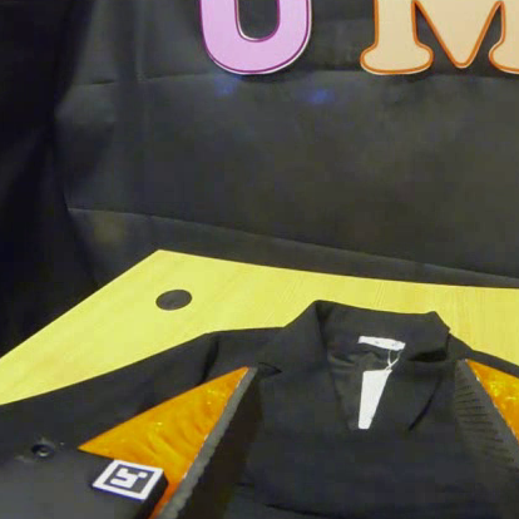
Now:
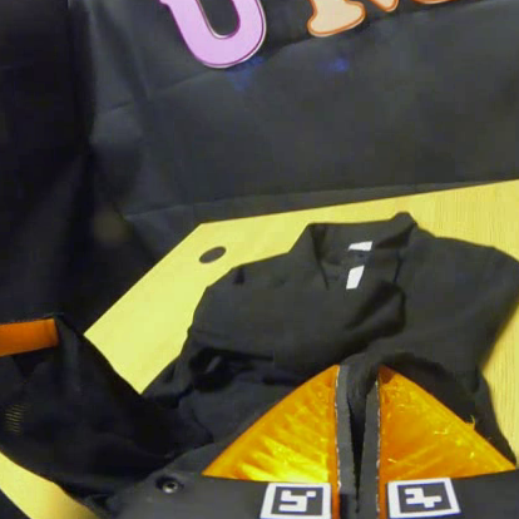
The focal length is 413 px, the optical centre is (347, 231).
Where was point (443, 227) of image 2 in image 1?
[470, 335]
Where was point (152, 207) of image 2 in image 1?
[101, 206]
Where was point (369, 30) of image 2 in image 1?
[427, 81]
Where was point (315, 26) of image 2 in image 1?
[369, 60]
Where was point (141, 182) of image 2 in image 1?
[97, 175]
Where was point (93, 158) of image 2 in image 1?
[52, 135]
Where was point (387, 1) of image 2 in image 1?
[462, 56]
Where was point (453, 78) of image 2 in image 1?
[501, 158]
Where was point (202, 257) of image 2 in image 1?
[161, 299]
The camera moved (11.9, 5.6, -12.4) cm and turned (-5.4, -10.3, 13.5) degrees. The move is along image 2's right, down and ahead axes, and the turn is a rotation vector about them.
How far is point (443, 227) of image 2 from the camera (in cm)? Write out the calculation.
In image 1: (470, 335)
Lens distortion: too large to triangulate
Estimated depth ≈ 56.3 cm
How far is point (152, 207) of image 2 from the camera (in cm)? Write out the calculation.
In image 1: (101, 206)
Lens distortion: too large to triangulate
Estimated depth ≈ 116.0 cm
